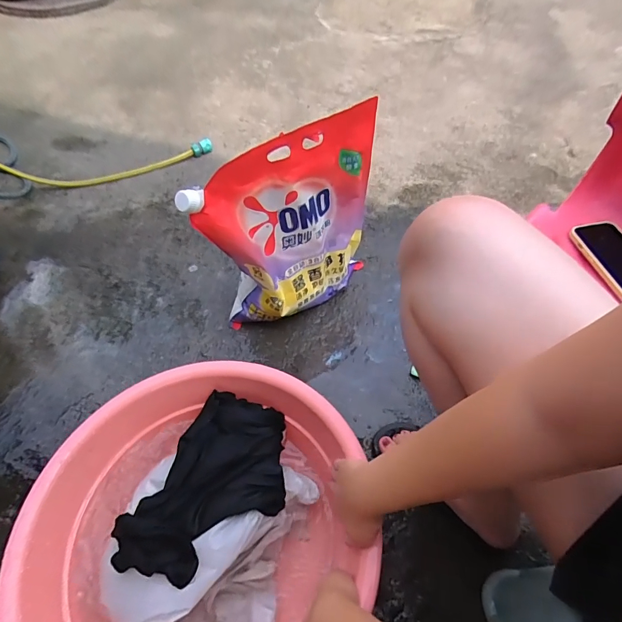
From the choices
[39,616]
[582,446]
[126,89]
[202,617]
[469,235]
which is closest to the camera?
[582,446]

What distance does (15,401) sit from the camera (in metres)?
0.716

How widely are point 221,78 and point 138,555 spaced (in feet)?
4.350

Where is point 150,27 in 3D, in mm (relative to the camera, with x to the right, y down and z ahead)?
(-563, -995, 1392)

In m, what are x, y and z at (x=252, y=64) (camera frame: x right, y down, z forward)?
(-0.197, -0.833, 1.337)

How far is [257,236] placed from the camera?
0.666 m

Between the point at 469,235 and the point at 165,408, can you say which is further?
the point at 165,408

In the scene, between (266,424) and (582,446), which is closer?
(582,446)

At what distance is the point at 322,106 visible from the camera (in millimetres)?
1232

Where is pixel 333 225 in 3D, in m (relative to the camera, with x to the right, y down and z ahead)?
(0.042, -0.160, 0.742)

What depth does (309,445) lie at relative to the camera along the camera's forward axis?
0.631 m

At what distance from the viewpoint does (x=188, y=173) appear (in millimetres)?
1044

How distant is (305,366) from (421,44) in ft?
4.398

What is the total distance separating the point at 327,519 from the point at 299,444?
115mm

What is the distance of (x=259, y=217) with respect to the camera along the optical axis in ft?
2.128

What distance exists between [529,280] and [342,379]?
448 mm

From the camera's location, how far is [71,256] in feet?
2.900

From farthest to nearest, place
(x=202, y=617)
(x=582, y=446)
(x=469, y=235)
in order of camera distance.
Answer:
(x=202, y=617) → (x=469, y=235) → (x=582, y=446)

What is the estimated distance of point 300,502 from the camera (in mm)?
590

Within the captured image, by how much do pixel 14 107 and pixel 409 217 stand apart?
1170mm

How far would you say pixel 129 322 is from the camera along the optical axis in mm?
808

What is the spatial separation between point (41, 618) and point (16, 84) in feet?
4.576

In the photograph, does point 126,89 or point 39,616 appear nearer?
point 39,616
